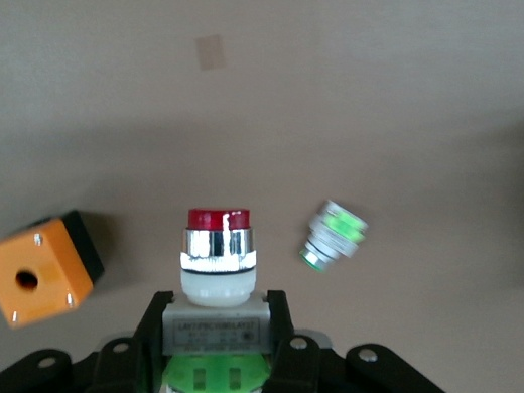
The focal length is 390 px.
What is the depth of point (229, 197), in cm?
39.0
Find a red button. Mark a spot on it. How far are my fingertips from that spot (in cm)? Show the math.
Where the fingertips would meet: pixel (220, 313), depth: about 16.4 cm
Red button: pixel (203, 219), depth: about 14.3 cm
Forward = object depth - fingertip depth = 14.3 - 16.4 = -2.1 cm
Right of the fingertips: about -0.5 cm
Down from the fingertips: about -4.3 cm
Straight-line distance = sqrt(forward^2 + right^2 + down^2) = sqrt((-2.1)^2 + (-0.5)^2 + (-4.3)^2) = 4.8 cm
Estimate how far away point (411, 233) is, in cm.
39.1
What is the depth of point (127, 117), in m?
0.376
